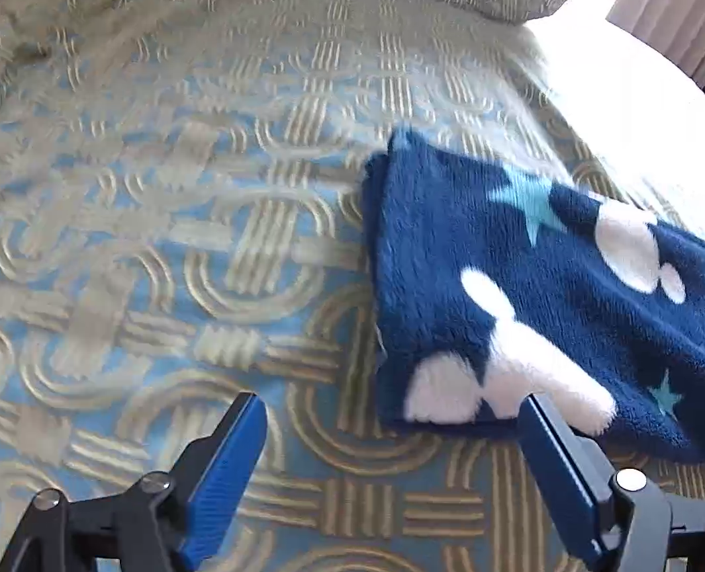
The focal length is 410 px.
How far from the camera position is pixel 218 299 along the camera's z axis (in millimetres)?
161

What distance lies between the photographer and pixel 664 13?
1.431 m

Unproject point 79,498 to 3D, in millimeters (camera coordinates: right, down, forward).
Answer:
(-97, 70, 102)

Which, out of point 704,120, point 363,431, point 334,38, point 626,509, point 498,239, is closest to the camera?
point 626,509

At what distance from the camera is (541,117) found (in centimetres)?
34.9

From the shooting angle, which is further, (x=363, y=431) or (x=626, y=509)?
(x=363, y=431)

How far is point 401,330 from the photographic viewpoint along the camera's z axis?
0.459ft

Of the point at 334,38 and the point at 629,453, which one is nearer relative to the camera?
the point at 629,453

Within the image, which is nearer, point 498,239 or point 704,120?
point 498,239

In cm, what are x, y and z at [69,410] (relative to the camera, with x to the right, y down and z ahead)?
(-10.7, 4.4, 11.9)

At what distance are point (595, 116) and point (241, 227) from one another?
17.13 inches

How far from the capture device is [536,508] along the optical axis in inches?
5.17

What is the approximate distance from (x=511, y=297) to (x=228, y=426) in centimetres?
13.3

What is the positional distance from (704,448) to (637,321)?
0.080 meters

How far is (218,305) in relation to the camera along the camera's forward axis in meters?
0.159

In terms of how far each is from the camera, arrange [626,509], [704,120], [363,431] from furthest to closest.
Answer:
[704,120], [363,431], [626,509]

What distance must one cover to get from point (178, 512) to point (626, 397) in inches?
6.73

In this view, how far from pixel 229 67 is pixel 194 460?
0.967 feet

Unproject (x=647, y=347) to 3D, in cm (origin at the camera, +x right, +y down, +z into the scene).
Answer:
(14.0, 2.8, 15.5)

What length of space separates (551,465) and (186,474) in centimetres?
8.3

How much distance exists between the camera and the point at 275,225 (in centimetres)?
19.1

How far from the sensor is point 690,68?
1.657 meters

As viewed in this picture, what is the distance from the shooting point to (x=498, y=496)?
5.24 inches
